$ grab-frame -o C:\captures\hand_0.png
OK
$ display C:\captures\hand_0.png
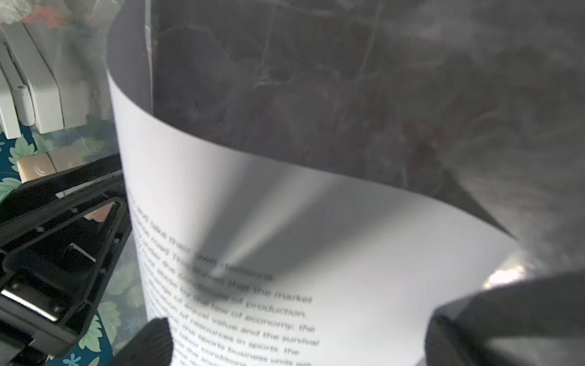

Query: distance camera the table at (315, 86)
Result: 0.102 metres.
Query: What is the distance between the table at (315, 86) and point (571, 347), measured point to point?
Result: 0.087 metres.
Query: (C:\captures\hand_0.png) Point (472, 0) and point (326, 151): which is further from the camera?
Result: Point (326, 151).
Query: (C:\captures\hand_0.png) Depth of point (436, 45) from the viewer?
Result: 0.074 metres.
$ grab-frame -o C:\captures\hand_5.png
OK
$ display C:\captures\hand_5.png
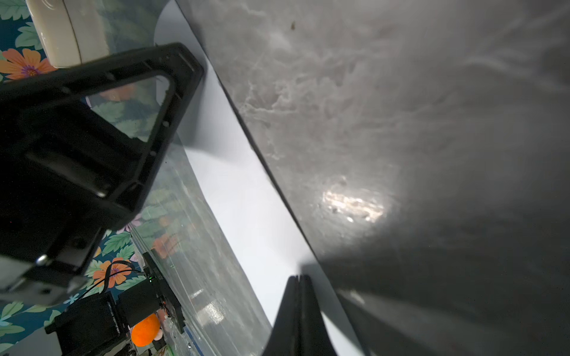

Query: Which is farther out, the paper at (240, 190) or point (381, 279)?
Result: The paper at (240, 190).
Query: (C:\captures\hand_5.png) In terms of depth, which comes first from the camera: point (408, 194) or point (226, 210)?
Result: Point (408, 194).
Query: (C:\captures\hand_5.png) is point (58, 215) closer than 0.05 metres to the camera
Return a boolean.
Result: False
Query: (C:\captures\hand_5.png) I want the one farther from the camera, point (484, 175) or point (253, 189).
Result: Point (253, 189).
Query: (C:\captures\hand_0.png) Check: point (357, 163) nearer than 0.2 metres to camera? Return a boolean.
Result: True
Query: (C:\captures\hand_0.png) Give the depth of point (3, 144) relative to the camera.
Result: 0.677 metres.
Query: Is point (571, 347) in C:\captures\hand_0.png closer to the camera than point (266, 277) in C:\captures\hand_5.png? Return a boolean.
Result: True
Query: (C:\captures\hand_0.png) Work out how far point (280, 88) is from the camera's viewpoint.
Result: 0.113 metres.
